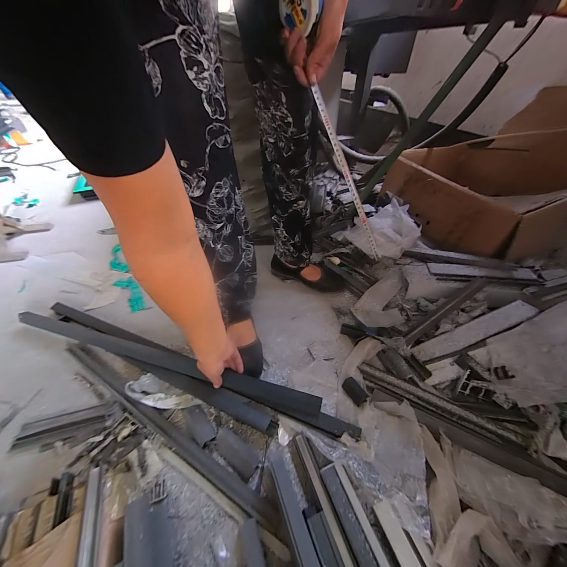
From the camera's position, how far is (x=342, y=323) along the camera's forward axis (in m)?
0.67

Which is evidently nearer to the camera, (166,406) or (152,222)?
(152,222)

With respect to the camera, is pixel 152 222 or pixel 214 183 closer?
pixel 152 222

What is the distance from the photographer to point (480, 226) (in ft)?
2.35

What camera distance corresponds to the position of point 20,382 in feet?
2.64

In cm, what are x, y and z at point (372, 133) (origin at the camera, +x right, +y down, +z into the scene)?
(63.2, -106.9, 170.2)

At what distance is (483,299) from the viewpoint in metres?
0.61

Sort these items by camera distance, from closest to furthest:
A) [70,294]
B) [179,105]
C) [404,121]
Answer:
[179,105], [70,294], [404,121]

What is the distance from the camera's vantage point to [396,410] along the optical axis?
0.48m

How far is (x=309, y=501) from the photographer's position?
0.40 meters

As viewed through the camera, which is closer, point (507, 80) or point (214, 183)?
point (214, 183)

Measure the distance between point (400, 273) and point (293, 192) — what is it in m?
0.42

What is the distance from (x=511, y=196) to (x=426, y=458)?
110.9 centimetres

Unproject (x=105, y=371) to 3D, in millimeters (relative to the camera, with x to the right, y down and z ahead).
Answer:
(-436, 214, 584)

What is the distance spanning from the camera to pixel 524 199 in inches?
35.80

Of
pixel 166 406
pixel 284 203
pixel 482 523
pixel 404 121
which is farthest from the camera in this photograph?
pixel 404 121

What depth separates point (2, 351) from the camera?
32.57 inches

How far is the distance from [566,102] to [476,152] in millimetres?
264

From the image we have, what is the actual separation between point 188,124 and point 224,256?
0.727ft

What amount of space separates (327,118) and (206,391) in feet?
1.99

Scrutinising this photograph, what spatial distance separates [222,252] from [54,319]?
60.8 cm

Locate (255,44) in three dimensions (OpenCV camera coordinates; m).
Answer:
(-0.049, -0.413, 0.414)

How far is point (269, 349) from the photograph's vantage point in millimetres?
629
